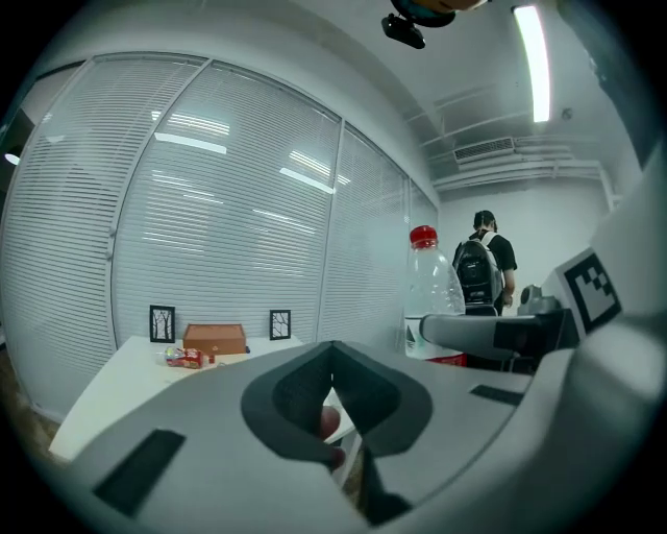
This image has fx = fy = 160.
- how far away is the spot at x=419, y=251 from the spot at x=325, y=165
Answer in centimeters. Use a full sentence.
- The 3D distance between the spot at x=325, y=165 and the spot at x=419, y=251 comes to 102.8 cm.
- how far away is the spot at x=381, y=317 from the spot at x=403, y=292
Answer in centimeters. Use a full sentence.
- The 3D distance between the spot at x=403, y=292 and the spot at x=381, y=317 comes to 43.1 cm.
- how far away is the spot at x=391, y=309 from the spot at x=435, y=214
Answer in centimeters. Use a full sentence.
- The 3D distance between the spot at x=435, y=214 and the spot at x=391, y=309 comes to 190.7 cm.
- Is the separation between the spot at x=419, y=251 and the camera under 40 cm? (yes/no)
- Yes
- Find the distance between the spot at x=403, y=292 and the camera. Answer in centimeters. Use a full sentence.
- In camera coordinates, the spot at x=403, y=292 has a depth of 159.0 cm.
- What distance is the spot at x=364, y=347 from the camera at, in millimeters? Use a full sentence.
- In this image, the depth of the spot at x=364, y=347 is roughly 97 mm.
